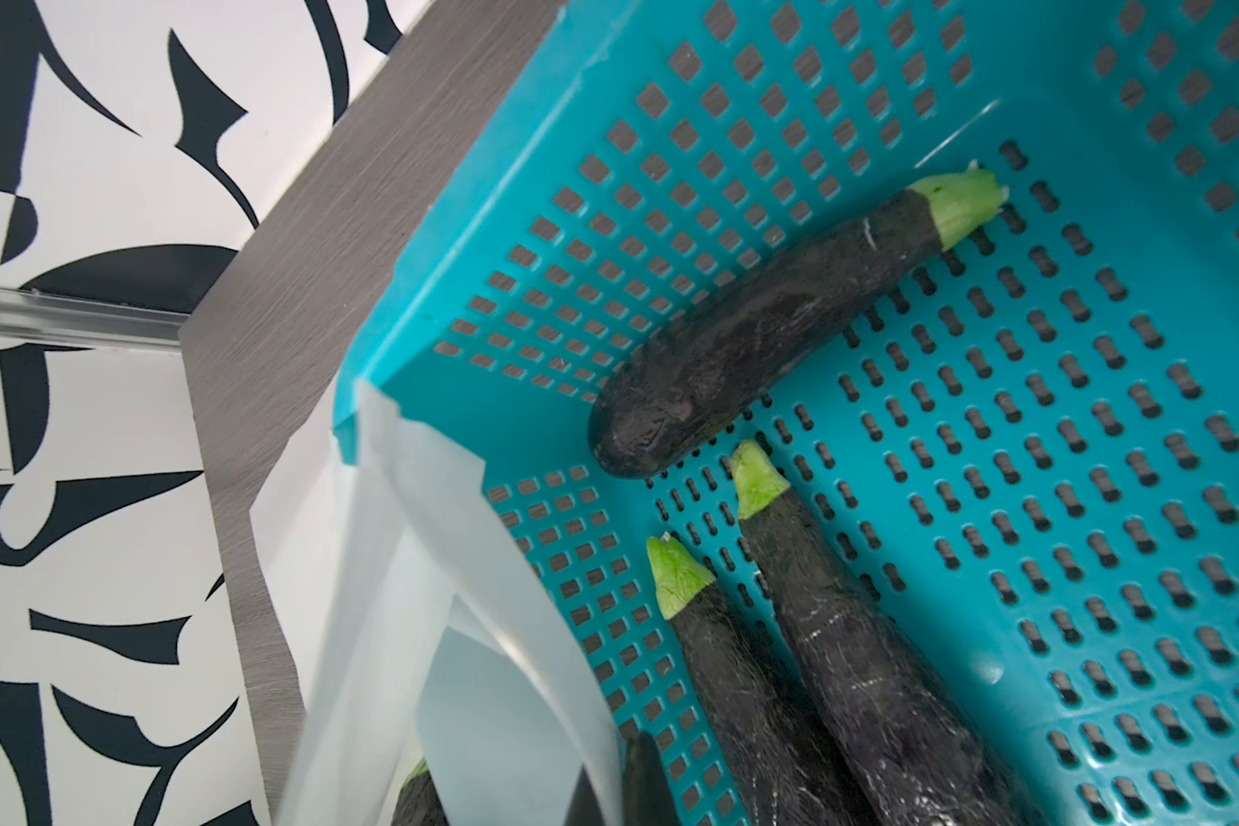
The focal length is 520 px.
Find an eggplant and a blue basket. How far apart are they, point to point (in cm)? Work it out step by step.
Eggplant: at (719, 356), depth ~ 17.5 cm
Blue basket: at (1021, 441), depth ~ 16.1 cm
Difference in the image plane ~ 9.5 cm
Depth difference = 17.5 - 16.1 = 1.4 cm
Total distance = sqrt(difference in the image plane**2 + depth difference**2) = sqrt(9.5**2 + 1.4**2) = 9.6 cm
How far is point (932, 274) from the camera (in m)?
0.172
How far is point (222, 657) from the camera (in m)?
0.547
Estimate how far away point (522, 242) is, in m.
0.149
